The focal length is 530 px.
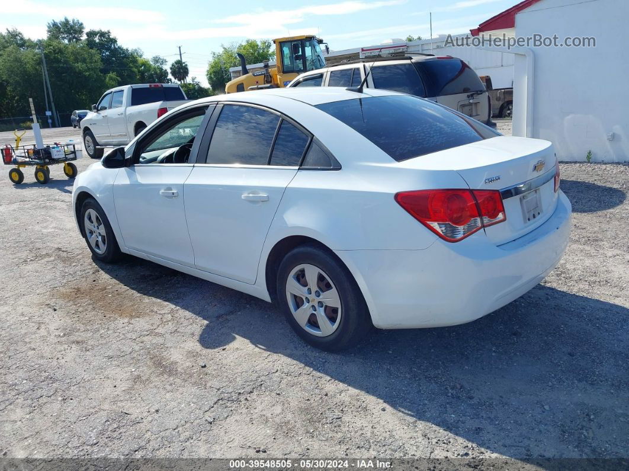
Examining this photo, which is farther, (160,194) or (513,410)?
(160,194)

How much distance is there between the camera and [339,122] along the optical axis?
3531 mm

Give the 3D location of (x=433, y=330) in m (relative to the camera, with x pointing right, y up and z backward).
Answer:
(0.86, -0.69, -3.82)

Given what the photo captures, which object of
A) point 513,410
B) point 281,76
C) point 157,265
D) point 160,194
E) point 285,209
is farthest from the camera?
point 281,76

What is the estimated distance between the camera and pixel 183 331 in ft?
13.5

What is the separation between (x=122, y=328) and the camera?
13.9 ft

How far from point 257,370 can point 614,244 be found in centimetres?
392

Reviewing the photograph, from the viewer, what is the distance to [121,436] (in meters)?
2.90

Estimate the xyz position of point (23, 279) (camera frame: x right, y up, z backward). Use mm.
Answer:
(-3019, -455, -5516)

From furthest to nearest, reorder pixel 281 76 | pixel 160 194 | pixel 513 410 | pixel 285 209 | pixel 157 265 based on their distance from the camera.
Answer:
pixel 281 76
pixel 157 265
pixel 160 194
pixel 285 209
pixel 513 410

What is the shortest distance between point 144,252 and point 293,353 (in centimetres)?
202

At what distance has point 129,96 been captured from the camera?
50.0 feet

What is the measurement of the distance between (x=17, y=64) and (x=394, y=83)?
240 feet

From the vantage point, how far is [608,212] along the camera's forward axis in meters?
6.43

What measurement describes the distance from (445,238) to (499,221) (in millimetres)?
380

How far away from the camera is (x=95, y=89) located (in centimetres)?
7319

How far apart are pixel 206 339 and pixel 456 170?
86.2 inches

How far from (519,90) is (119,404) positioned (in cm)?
944

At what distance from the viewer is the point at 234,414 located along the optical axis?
3.02 meters

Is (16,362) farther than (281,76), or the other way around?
(281,76)

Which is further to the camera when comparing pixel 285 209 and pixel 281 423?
pixel 285 209

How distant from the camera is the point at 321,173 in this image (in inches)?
133

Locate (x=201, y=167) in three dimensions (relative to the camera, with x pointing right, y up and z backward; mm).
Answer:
(-886, 535, -4176)
